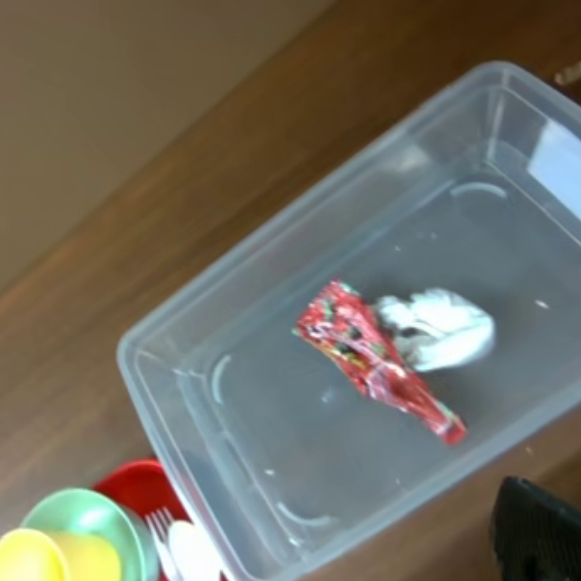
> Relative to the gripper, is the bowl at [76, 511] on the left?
Yes
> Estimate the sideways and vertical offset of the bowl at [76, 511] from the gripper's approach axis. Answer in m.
Move 0.118 m left and 0.243 m down.
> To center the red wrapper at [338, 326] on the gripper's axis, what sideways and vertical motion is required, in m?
Move 0.076 m right and 0.109 m down.
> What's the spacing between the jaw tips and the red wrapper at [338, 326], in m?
The red wrapper at [338, 326] is 0.310 m away.
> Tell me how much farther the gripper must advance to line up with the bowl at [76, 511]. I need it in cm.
Still 23.4 cm.
